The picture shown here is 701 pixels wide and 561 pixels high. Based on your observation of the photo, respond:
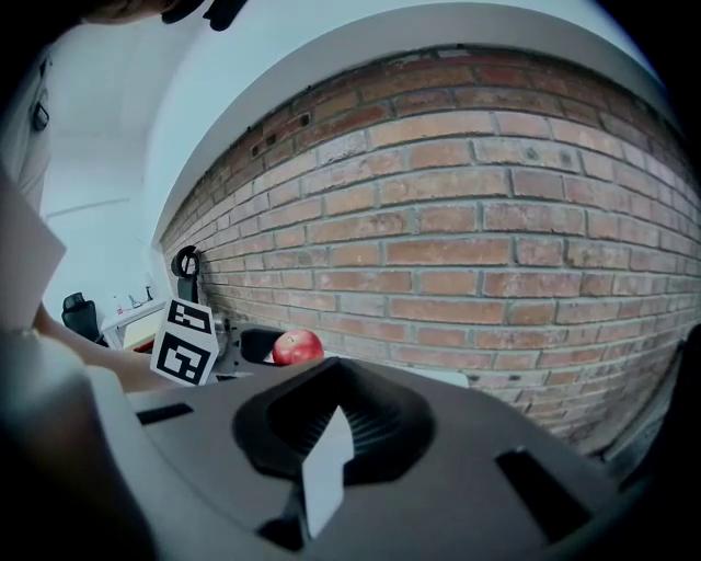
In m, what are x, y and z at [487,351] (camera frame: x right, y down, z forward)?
(0.286, 0.149, 0.268)

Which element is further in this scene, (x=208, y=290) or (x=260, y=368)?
(x=208, y=290)

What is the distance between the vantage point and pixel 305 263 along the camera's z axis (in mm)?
408

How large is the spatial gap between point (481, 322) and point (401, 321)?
0.161 meters

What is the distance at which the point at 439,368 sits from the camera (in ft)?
1.063

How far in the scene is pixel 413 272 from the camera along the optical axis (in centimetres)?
30.0

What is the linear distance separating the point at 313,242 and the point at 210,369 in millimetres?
313

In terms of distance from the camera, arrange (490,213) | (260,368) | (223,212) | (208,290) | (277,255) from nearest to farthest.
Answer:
(260,368) → (490,213) → (277,255) → (223,212) → (208,290)

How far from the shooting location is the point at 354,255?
1.133 ft

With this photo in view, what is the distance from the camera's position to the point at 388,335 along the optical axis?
360 mm

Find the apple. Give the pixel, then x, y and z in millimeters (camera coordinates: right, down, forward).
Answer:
(298,346), at (-73, 96, 221)

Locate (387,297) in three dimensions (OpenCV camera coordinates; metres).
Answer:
(0.078, 0.038, 0.338)

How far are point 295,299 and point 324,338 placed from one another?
5.41 inches

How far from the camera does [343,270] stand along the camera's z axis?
36.7 centimetres

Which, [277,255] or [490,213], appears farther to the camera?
[277,255]

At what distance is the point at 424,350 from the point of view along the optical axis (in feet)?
1.083

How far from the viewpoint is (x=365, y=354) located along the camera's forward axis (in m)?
0.403

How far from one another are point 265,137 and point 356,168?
0.310 metres
